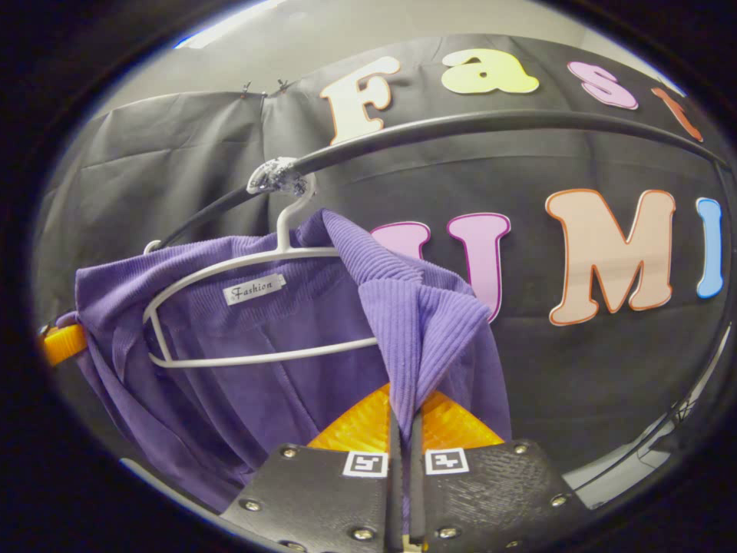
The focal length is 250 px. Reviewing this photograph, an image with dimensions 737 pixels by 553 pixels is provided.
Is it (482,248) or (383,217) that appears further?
(383,217)

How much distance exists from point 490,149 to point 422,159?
152mm

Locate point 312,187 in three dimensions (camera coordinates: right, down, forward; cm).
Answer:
(-5.1, -8.7, 19.8)

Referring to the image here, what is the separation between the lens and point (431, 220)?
490 millimetres

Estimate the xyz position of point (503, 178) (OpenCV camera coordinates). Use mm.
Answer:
(258, -225, 395)

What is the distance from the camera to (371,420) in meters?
0.090

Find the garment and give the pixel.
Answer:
(292, 405)

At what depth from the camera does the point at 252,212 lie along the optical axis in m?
0.615

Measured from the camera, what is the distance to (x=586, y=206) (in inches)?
11.72

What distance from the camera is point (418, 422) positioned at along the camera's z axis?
0.284 ft

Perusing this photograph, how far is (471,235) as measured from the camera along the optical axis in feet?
1.479

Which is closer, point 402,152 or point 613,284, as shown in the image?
point 613,284

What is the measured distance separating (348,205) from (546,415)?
797mm

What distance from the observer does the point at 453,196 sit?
458 millimetres

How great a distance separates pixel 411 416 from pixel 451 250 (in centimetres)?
44.2

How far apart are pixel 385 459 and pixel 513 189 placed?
504 millimetres

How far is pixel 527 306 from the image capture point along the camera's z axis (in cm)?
41.4

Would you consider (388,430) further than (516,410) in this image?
No
